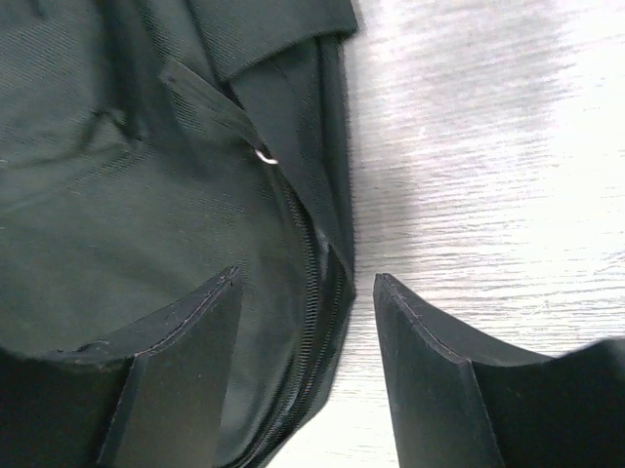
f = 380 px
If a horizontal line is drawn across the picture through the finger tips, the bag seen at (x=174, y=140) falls above it.
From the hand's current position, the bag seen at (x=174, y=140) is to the left.
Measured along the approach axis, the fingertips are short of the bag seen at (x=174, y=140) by 60 mm.
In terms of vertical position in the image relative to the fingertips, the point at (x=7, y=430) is further down.
